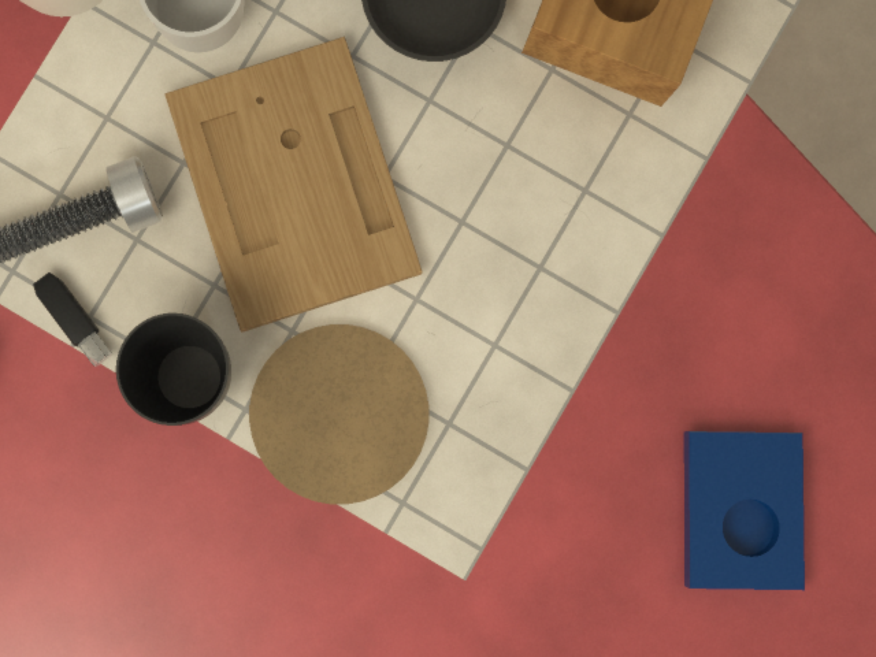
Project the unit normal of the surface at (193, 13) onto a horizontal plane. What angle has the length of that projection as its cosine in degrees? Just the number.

90

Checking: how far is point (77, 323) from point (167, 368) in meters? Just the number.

0.054

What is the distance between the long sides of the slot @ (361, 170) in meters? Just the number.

0.015

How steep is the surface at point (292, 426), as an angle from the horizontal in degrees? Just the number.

0

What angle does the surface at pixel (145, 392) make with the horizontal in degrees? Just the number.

80

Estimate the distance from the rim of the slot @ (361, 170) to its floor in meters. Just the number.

0.005

